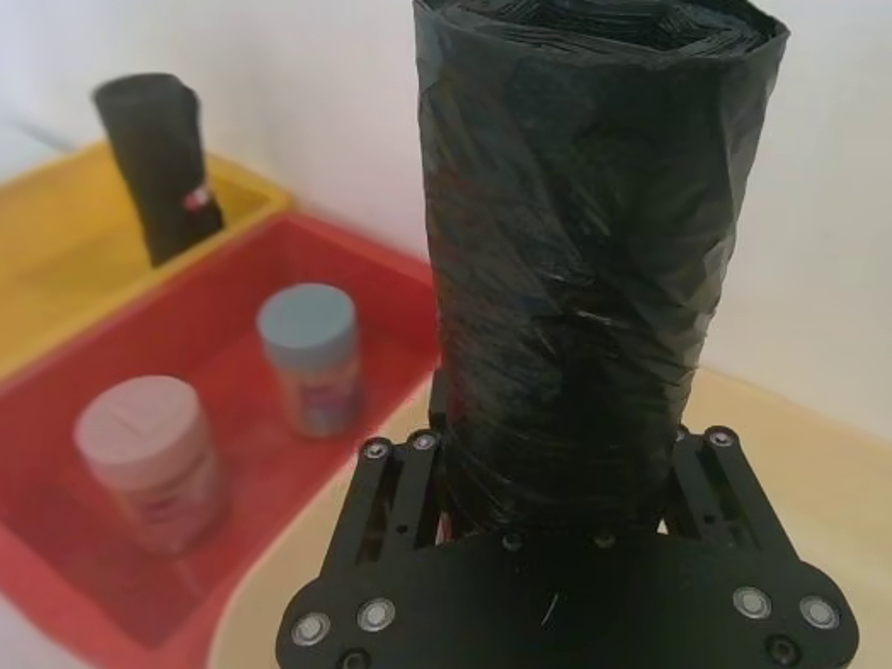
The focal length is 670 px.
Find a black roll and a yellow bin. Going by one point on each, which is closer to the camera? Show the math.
Black roll: pixel (154, 160), depth ≈ 38.4 cm
Yellow bin: pixel (55, 237), depth ≈ 49.1 cm
Compare the depths: 38.4 < 49.1
Answer: black roll
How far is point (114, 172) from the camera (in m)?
0.507
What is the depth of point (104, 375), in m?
0.363
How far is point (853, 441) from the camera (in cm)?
31.4
